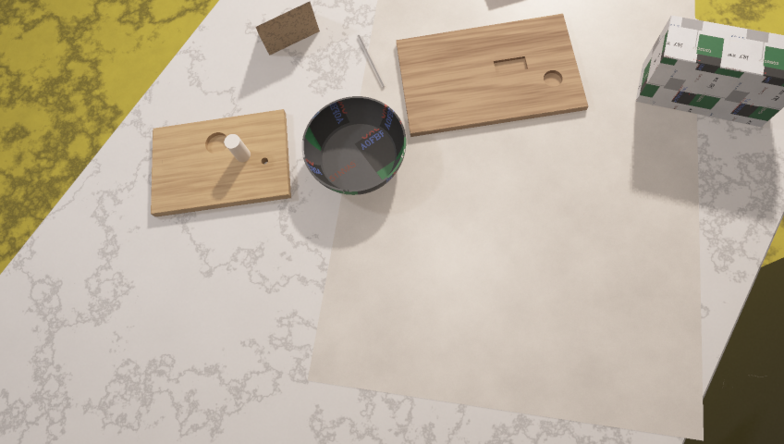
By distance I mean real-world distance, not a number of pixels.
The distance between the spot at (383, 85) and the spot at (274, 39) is 13.7 centimeters.
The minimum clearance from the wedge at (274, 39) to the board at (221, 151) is 8.0 centimeters.
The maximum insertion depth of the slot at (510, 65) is 0.4 centimeters.
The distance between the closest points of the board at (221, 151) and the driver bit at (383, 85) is 11.1 centimeters.
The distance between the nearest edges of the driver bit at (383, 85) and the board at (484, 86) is 2.0 centimeters.
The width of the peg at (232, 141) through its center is 1.6 centimeters.
